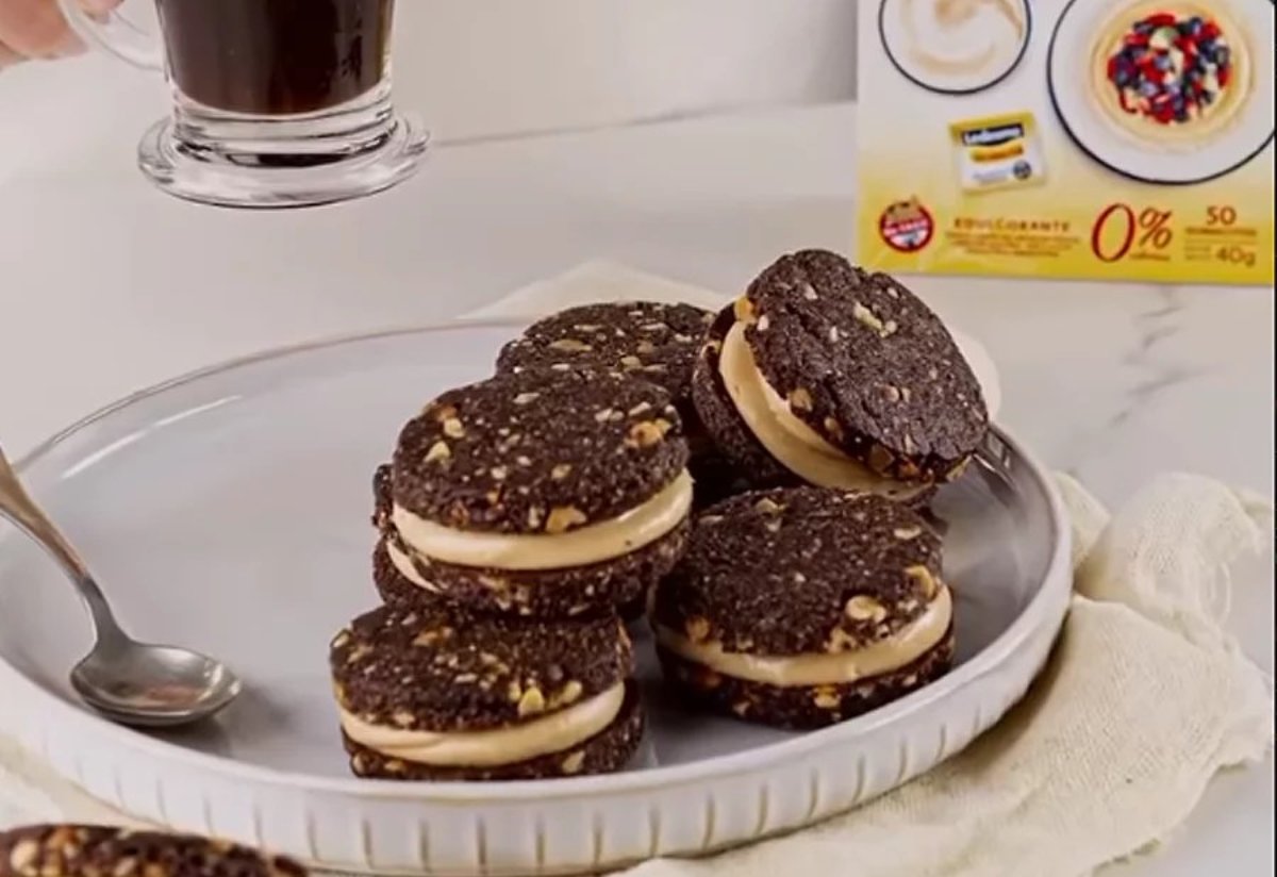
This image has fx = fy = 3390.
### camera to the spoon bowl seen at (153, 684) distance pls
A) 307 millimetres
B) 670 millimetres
B

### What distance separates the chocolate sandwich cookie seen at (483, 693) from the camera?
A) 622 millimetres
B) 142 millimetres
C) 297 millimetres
A

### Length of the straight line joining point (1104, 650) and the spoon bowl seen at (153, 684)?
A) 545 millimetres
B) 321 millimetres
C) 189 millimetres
C

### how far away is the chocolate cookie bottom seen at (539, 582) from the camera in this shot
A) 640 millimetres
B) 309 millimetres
A

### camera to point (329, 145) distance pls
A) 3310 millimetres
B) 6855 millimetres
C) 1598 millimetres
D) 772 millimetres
D

